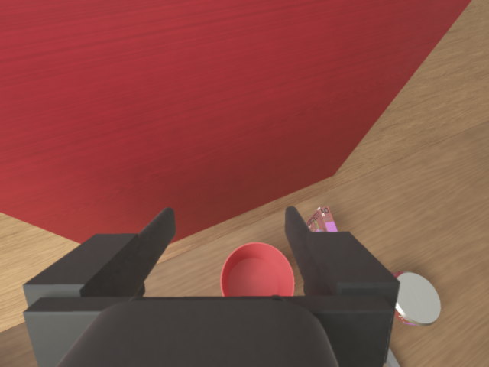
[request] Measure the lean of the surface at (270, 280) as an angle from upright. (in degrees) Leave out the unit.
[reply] 90
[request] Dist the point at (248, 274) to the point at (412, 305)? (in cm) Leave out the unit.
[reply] 27.8
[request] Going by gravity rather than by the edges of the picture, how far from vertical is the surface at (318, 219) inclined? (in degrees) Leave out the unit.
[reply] 1
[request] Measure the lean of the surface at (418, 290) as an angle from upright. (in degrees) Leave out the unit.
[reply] 90
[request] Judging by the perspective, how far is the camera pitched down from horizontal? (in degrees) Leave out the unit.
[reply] 62
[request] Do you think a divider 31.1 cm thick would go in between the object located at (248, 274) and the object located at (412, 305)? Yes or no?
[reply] No
